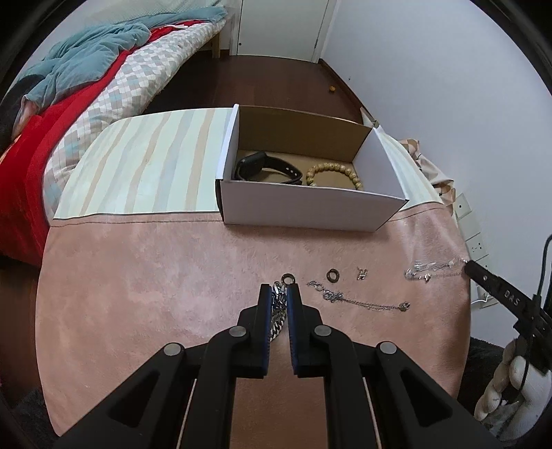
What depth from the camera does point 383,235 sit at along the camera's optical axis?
243mm

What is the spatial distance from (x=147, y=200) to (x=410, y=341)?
1.142 feet

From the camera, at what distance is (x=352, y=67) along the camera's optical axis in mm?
1194

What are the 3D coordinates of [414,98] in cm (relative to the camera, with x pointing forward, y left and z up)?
(73.0, -68.5, 68.1)

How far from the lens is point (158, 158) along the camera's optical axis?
9.52 inches

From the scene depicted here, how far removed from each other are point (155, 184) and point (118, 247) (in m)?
0.089

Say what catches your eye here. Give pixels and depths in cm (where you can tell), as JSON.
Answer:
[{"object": "thin silver necklace", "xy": [358, 301]}, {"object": "bead bracelet", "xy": [333, 174]}, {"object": "bed", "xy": [86, 79]}, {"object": "open white box", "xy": [310, 207], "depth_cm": 19.0}, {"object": "small gold earring", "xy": [362, 274], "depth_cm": 21.3}, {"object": "pink mat", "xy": [138, 293], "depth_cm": 16.7}]

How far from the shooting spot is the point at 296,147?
266mm

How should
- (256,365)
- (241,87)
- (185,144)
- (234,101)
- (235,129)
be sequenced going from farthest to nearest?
1. (241,87)
2. (234,101)
3. (185,144)
4. (235,129)
5. (256,365)

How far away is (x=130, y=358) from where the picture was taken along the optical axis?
0.137 metres

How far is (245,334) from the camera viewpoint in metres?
0.077

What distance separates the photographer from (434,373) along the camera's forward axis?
0.167 meters

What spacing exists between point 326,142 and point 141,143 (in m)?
0.273

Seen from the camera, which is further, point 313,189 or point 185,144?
point 185,144

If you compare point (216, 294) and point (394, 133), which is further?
point (394, 133)

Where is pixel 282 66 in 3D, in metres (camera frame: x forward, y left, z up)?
(1.512, -0.043, 1.561)

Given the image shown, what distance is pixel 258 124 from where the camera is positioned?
232mm

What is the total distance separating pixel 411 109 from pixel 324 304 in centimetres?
111.1
